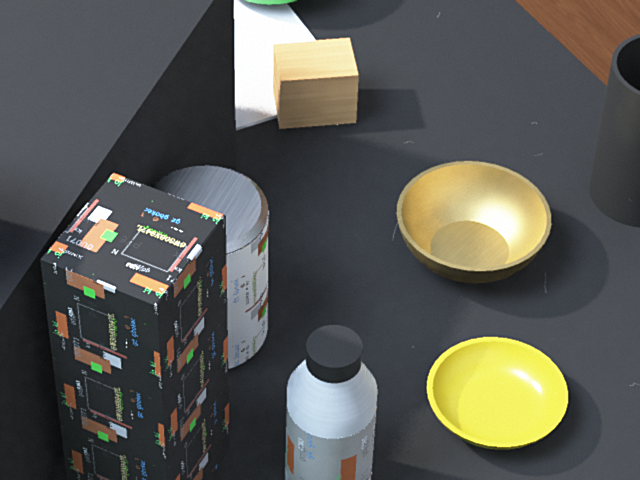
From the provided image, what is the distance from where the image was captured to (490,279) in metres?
1.150

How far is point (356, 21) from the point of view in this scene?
135.7 centimetres

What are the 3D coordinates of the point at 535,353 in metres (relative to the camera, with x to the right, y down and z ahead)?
(0.130, 0.068, 1.113)

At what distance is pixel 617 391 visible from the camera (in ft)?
3.672

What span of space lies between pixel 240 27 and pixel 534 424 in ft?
1.338

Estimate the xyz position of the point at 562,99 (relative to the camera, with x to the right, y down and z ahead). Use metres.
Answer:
(0.171, -0.099, 1.303)

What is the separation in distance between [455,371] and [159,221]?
25.7 cm

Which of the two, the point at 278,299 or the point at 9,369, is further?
the point at 278,299

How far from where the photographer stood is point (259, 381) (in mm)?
1117

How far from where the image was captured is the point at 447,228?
120.6 cm

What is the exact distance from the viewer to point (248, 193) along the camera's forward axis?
1.073m

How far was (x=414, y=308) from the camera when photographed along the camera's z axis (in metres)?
1.162

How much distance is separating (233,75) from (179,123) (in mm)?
86

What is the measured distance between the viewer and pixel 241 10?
4.456 feet

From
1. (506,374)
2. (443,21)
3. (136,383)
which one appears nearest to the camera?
(136,383)

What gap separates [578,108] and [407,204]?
0.591ft

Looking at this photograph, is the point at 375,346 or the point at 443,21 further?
the point at 443,21

